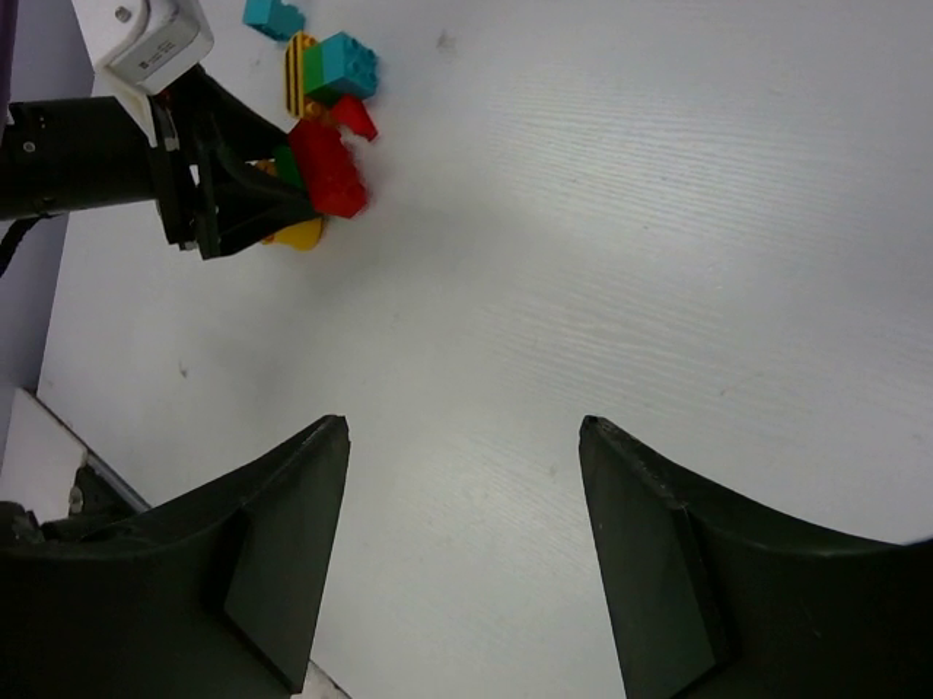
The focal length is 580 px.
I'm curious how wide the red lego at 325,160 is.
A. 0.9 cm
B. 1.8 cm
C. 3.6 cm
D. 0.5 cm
C.
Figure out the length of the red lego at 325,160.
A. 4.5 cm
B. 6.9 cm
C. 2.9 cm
B.
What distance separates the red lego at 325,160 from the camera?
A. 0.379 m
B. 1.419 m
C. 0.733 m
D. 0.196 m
A.
